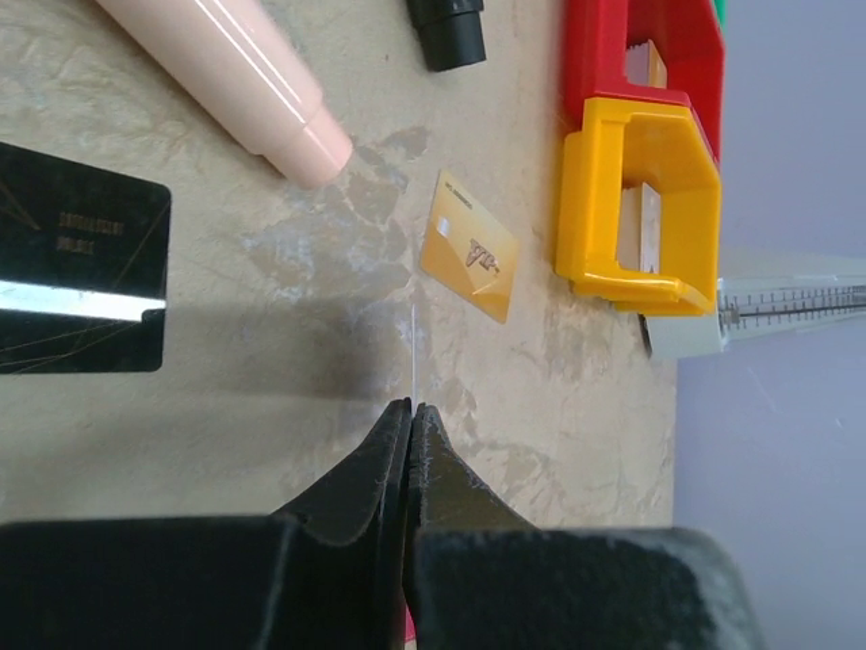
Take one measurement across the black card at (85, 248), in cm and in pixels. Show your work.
Physical size ~ 5.3 cm
Endpoints: (85, 165), (85, 371)
Apparent size = 371 - 165 = 206 px
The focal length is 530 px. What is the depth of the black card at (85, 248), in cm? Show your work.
Depth = focal length * physical size / apparent size = 530 * 5.3 / 206 = 13.6 cm
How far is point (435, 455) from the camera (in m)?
0.103
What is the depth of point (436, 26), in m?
0.232
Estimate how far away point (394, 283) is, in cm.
23.2
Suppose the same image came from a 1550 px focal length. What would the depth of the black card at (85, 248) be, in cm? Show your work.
Depth = focal length * physical size / apparent size = 1550 * 5.3 / 206 = 39.9 cm
